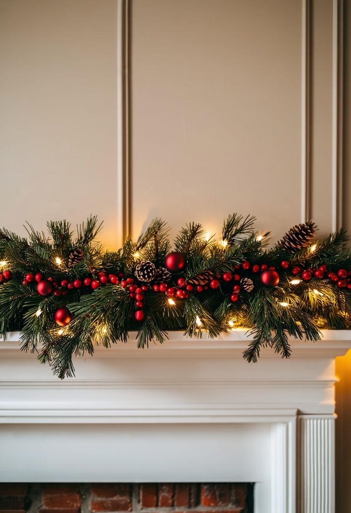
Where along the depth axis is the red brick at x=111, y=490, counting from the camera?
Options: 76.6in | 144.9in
76.6in
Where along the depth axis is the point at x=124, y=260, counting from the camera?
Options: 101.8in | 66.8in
66.8in
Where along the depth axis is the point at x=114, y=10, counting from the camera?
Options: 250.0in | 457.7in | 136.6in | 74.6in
74.6in
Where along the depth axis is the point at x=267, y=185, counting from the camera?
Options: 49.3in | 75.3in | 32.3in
75.3in
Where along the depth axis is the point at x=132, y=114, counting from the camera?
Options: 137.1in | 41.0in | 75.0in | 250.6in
75.0in
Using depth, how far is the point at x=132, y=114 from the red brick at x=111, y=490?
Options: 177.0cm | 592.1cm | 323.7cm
177.0cm
